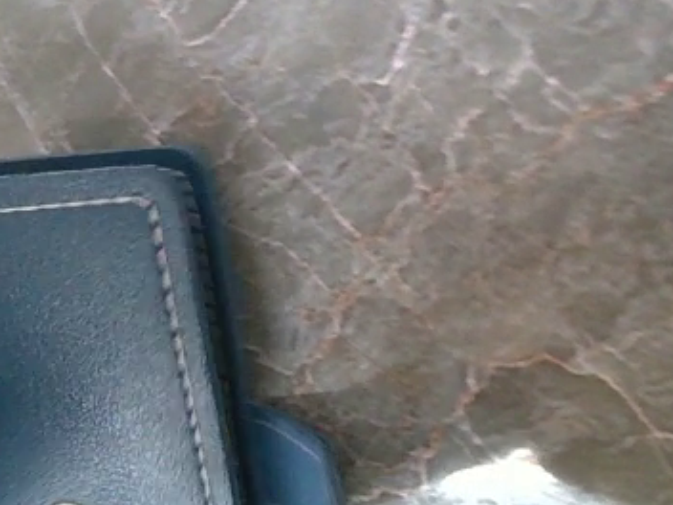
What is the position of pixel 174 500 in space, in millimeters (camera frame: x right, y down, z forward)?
(-23, 36, 109)

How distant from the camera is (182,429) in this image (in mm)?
106

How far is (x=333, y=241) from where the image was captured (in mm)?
106

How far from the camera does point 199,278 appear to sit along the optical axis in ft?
0.333

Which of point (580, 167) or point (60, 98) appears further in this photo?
point (60, 98)

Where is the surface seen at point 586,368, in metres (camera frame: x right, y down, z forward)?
(0.032, 0.015, 0.092)

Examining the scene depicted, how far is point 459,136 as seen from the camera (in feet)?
0.301

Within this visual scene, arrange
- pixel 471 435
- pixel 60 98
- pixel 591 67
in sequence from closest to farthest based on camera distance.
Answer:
pixel 591 67, pixel 471 435, pixel 60 98

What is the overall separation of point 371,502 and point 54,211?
0.064 meters

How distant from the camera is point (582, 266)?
0.291 ft

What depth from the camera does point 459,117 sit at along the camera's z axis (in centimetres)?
9.1

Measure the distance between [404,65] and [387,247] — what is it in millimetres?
24

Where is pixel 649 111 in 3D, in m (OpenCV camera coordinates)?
(0.034, -0.015, 0.080)

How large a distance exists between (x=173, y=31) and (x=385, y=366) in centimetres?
5.6

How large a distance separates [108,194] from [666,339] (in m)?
0.071

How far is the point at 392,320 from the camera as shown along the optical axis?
10.5cm

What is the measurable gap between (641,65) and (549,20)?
0.45 inches

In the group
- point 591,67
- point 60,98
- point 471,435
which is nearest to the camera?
point 591,67

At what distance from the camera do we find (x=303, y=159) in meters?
0.104

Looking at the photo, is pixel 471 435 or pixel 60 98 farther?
pixel 60 98

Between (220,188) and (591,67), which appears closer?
(591,67)

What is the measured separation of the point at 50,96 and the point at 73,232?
3.6cm

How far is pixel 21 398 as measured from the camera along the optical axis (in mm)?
108
